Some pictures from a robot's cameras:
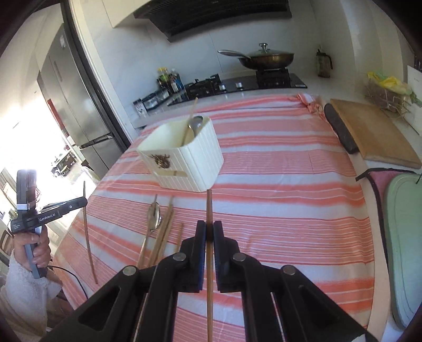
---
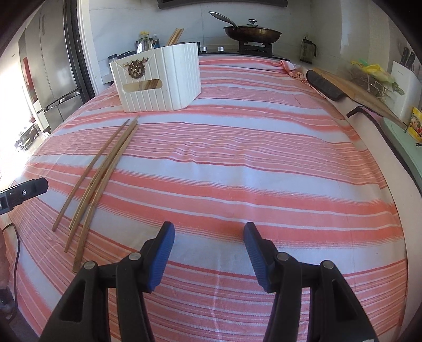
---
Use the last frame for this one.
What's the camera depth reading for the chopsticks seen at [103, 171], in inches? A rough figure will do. About 7 inches.
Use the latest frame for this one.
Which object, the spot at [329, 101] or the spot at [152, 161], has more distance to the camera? The spot at [329, 101].
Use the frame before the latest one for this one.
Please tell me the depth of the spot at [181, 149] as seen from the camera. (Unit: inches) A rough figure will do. About 11 inches.
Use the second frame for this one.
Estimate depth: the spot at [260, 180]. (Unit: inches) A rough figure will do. About 6 inches.
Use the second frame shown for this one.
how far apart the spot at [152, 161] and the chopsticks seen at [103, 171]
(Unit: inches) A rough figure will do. About 3 inches.
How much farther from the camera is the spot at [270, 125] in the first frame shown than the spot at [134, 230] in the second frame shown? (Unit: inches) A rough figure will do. 14 inches.
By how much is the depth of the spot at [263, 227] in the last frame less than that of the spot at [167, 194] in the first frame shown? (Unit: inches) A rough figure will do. 10 inches.
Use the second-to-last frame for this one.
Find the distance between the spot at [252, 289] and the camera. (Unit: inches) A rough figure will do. About 2 inches.
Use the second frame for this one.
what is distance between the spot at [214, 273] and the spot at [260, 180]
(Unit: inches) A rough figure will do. About 4 inches.
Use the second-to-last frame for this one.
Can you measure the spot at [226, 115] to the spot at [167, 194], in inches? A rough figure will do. About 16 inches.
